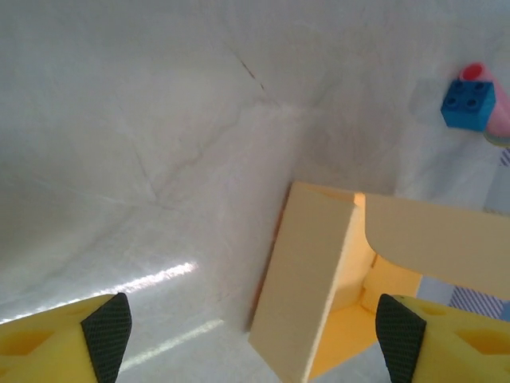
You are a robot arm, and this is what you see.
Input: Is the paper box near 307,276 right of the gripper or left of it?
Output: With the gripper as reference, the paper box near 307,276 sits to the right.
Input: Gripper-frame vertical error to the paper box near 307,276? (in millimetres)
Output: In the end effector's frame, the vertical correction needed to align with the paper box near 307,276 is 39 mm down.
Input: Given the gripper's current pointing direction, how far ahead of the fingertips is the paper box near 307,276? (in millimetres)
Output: Depth-wise, along the approach, the paper box near 307,276 lies in front of the fingers by 60 mm.
